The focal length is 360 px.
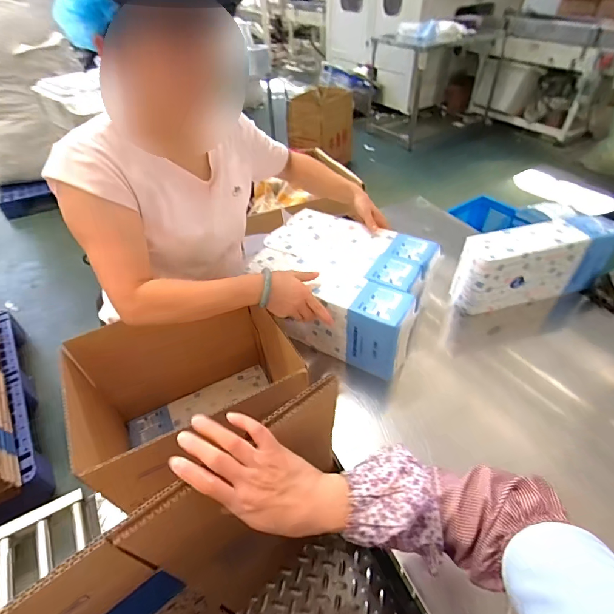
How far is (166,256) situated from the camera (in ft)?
2.035

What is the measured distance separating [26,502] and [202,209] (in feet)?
4.166

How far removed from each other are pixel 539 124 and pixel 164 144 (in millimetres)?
2389

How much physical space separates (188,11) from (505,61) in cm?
247.0

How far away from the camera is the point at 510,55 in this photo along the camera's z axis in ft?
7.044

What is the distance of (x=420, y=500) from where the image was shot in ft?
1.096

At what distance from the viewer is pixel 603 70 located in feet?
5.217

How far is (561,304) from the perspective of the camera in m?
0.874

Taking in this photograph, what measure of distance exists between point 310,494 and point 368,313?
1.106 feet

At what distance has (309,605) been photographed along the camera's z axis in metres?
0.727

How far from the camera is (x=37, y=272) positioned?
2.318 metres

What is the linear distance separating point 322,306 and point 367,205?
0.904 ft

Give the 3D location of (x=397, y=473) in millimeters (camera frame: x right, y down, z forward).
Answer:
(88, 162, 355)

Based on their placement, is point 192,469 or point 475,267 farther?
point 475,267

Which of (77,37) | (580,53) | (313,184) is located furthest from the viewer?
(580,53)

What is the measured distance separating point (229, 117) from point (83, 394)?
52.6 centimetres

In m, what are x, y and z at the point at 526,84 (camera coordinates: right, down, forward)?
(1.270, -1.284, 2.102)

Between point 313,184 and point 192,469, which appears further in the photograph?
point 313,184

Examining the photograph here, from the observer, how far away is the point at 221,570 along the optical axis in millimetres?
749

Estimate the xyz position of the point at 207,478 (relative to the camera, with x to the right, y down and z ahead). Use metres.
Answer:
(-0.091, 0.156, 0.332)

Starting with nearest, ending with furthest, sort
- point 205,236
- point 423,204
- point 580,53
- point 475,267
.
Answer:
1. point 205,236
2. point 475,267
3. point 423,204
4. point 580,53

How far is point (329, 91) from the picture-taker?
250.6 cm

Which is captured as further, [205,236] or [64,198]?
[205,236]
